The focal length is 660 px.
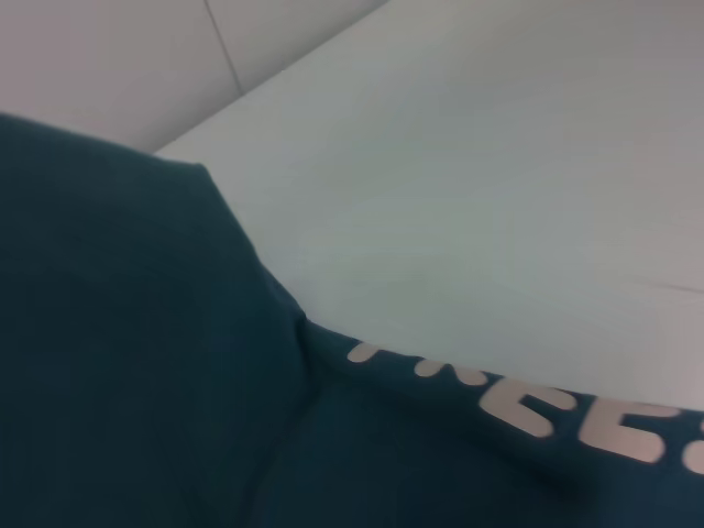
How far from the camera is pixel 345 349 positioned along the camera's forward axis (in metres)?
0.35

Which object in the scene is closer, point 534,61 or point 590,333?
point 590,333

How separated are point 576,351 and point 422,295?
0.10 metres

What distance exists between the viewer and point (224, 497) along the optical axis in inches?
11.66

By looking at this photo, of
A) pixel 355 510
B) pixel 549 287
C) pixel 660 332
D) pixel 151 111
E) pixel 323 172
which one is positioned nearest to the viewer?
pixel 355 510

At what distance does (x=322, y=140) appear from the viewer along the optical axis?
0.63 meters

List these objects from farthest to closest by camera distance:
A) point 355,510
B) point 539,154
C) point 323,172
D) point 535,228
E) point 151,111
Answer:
point 151,111 > point 323,172 > point 539,154 > point 535,228 > point 355,510

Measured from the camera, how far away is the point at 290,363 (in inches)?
13.39

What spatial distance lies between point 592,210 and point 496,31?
1.293 feet

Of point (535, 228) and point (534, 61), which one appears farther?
point (534, 61)

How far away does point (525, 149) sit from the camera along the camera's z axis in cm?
49.7

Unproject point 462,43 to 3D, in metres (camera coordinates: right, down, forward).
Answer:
(0.114, -0.245, 0.735)

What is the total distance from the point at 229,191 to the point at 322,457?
34.5 centimetres

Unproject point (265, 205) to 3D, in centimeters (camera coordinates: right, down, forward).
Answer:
(-7.7, -5.1, 55.0)

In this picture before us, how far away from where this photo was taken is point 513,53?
0.67 metres

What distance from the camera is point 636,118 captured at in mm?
487

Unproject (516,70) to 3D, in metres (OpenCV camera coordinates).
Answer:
(0.147, -0.183, 0.625)

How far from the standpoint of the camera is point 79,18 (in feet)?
2.23

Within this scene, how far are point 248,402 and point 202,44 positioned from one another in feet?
1.91

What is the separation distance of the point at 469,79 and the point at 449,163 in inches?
6.54

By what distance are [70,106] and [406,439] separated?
561 millimetres

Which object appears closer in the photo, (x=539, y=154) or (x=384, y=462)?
(x=384, y=462)

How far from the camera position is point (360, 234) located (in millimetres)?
466
